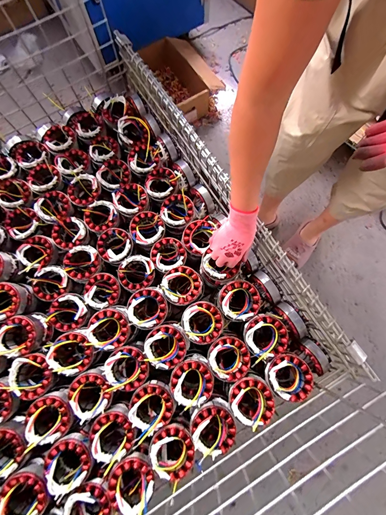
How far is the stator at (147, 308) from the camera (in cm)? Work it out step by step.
Opposite edges: (147, 287), (147, 329)
Actual span ≈ 9.4 cm
Span in the image = 329 - 287 = 42 px
Focal length ≈ 250 px
Distance from the camera = focal length · actual span / span in the image = 250 · 9.4 / 42 = 56.0 cm
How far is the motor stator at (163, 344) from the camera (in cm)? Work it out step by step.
Opposite edges: (143, 346), (189, 346)
Actual span ≈ 9.9 cm
Span in the image = 189 - 143 = 46 px
Distance from the camera = focal length · actual span / span in the image = 250 · 9.9 / 46 = 53.8 cm
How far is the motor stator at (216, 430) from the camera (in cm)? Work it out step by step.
Opposite edges: (206, 402), (223, 454)
Actual span ≈ 10.8 cm
Span in the image = √((223 - 206)² + (454 - 402)²) = 55 px
Distance from the camera = focal length · actual span / span in the image = 250 · 10.8 / 55 = 49.1 cm
